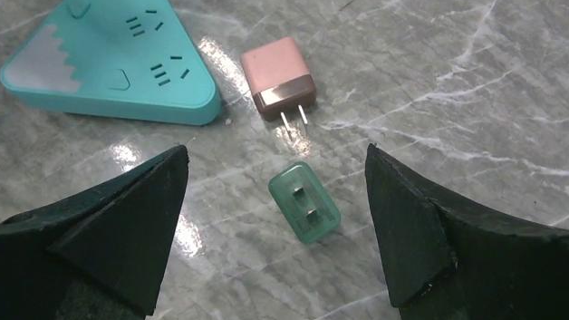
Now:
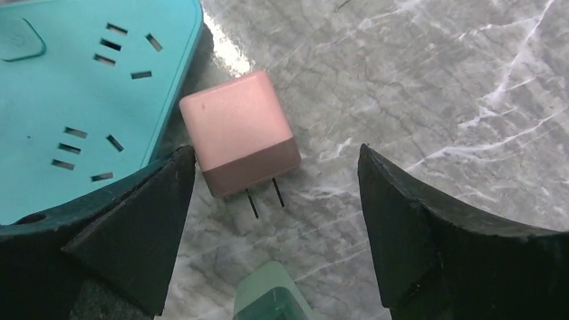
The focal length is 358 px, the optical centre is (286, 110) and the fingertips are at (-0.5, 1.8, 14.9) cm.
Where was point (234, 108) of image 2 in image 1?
[273, 58]
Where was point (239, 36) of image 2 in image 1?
[278, 28]
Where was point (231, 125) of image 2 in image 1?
[271, 68]
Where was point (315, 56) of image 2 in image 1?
[328, 37]
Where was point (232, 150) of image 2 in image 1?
[271, 83]
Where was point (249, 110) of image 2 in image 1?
[282, 58]
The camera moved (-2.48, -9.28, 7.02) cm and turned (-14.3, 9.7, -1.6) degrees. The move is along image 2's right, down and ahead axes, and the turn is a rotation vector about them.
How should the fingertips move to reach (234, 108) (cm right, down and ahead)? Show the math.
Match in image 1: (273, 58)
Lens distortion: small
With the camera's turn undone = (273, 58) rotated by (14.3, -9.7, 1.6) degrees = (211, -43)
Shift in y = -43 - 108 = -151 px
Pixels from centre = -43 - 110 = -153 px
Depth = (focal length × move down - pixels from centre × move ahead) / shift = (358 × (-9.28) - (-153) × 7.02) / (-151) = (-3322.24 - (-1074.06)) / (-151) = -2248.18 / (-151) = 14.9 cm
Right of the camera = (x - centre x) × depth / focal length = (234 - 286) × 14.9 / 358 = -2.2 cm
Down from the camera = (y - centre y) × depth / focal length = (108 - 110) × 14.9 / 358 = -0.1 cm
From the fingertips = (right, down, depth) - fingertips = (-2.2, -0.1, 14.9) - (-0.5, 1.8, 14.9) = (-1.7, -1.9, 0.0) cm
Between the fingers? maybe
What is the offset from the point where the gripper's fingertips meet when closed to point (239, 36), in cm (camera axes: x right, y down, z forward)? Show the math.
Match in image 1: (278, 28)
Lens distortion: small
With the camera's turn undone = (278, 28) rotated by (14.3, -9.7, 1.6) degrees = (216, -78)
Shift in y = -78 - 36 = -114 px
Pixels from centre = -78 - 110 = -188 px
Depth = (focal length × move down - pixels from centre × move ahead) / shift = (358 × (-9.28) - (-188) × 7.02) / (-114) = (-3322.24 - (-1319.76)) / (-114) = -2002.48 / (-114) = 17.6 cm
Right of the camera = (x - centre x) × depth / focal length = (239 - 286) × 17.6 / 358 = -2.3 cm
Down from the camera = (y - centre y) × depth / focal length = (36 - 110) × 17.6 / 358 = -3.6 cm
From the fingertips = (right, down, depth) - fingertips = (-2.3, -3.6, 17.6) - (-0.5, 1.8, 14.9) = (-1.8, -5.4, 2.7) cm
Between the fingers? no
